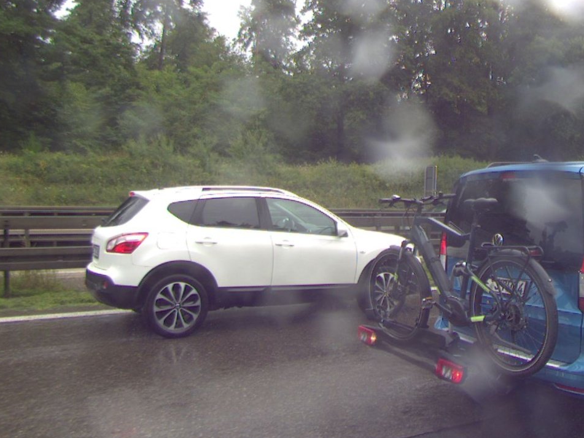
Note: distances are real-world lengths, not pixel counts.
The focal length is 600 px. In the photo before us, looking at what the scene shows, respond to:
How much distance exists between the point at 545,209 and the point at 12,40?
1864 inches

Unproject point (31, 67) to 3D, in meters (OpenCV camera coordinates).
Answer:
(-16.07, -9.15, 40.05)

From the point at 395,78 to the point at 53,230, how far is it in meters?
46.5

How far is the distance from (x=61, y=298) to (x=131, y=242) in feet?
2.73

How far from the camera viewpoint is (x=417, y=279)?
4.01m

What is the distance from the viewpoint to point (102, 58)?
39.1 m

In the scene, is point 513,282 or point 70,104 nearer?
point 513,282

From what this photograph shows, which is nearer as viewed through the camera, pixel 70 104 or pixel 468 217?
pixel 468 217

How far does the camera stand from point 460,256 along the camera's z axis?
3432 mm

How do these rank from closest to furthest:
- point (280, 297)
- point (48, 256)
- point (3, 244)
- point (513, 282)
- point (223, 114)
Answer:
point (513, 282)
point (48, 256)
point (280, 297)
point (3, 244)
point (223, 114)

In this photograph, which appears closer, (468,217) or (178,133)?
(468,217)

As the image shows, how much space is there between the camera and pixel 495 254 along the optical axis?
342cm

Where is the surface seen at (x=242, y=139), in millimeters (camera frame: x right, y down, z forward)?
(-3675, -5875, 47064)

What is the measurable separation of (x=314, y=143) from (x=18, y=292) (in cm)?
4558

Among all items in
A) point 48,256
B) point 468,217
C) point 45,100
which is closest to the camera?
point 468,217

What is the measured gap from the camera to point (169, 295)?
6.70 metres

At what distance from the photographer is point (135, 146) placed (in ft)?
121

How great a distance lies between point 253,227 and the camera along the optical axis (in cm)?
701

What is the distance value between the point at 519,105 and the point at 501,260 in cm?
5337

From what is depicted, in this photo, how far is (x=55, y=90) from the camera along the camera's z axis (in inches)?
1814

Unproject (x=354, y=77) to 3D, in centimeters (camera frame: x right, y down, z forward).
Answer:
(495, -1069, 4697)

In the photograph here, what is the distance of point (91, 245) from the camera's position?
644 cm

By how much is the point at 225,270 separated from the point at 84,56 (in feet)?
114
